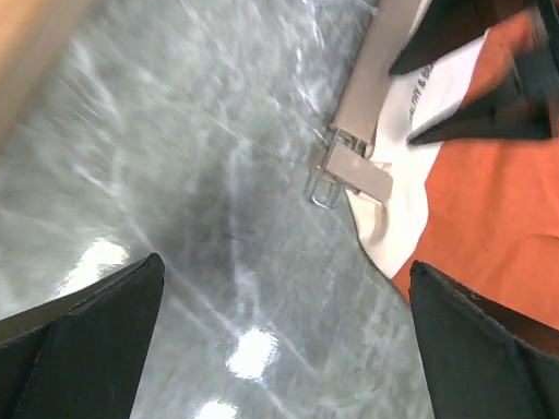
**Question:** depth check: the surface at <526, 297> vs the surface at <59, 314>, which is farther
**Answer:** surface at <526, 297>

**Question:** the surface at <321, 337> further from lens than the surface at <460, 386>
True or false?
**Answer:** True

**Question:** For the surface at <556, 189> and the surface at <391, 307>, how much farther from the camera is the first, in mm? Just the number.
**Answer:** 50

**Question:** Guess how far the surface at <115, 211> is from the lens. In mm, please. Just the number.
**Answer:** 260

